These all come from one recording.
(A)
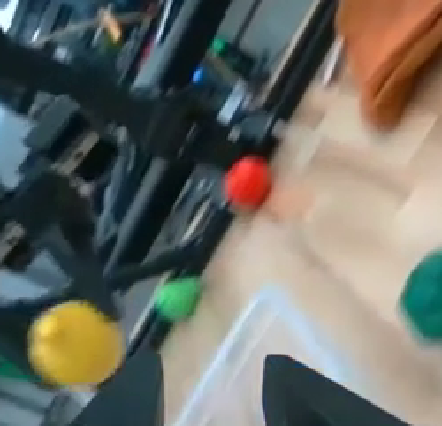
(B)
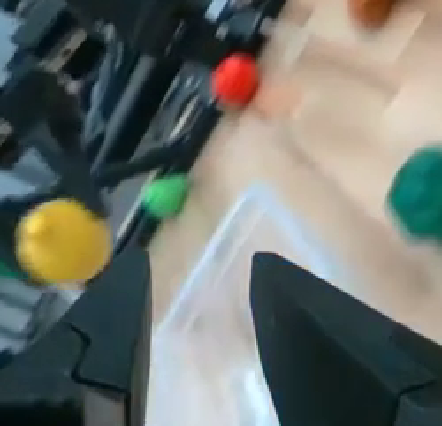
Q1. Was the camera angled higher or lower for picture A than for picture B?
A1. higher

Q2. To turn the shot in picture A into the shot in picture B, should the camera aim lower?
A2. yes

